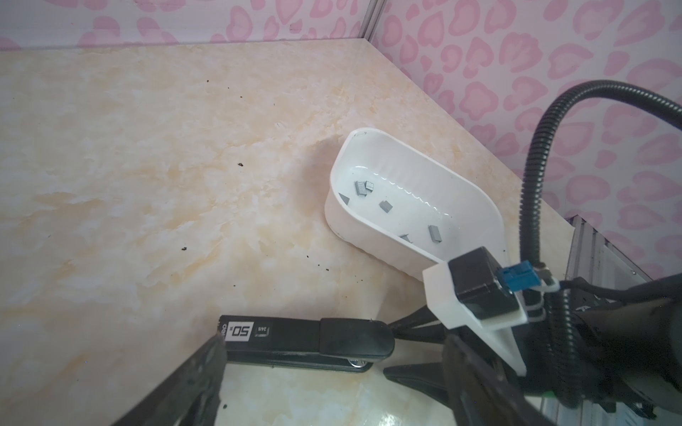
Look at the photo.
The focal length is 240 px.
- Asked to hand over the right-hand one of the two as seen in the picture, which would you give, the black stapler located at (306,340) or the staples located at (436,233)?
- the staples
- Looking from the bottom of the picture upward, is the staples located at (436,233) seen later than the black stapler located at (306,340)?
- yes
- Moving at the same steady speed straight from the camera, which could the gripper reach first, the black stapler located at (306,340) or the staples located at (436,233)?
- the black stapler
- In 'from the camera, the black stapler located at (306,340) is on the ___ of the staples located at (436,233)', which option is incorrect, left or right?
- right
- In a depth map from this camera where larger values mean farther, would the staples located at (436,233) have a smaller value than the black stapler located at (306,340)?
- no
